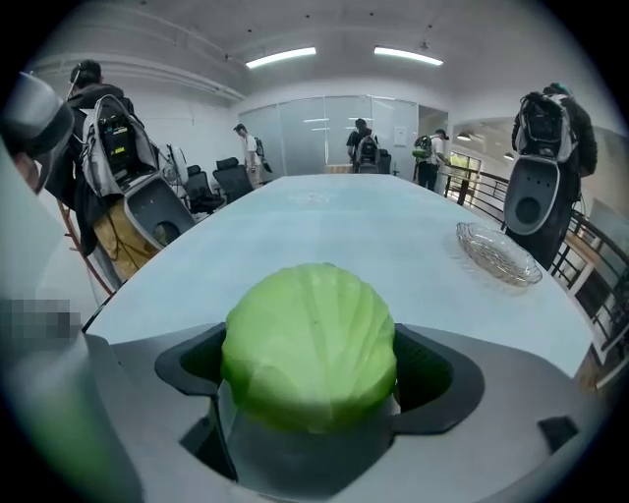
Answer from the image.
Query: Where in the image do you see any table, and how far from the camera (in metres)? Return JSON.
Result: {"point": [373, 236], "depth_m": 0.22}
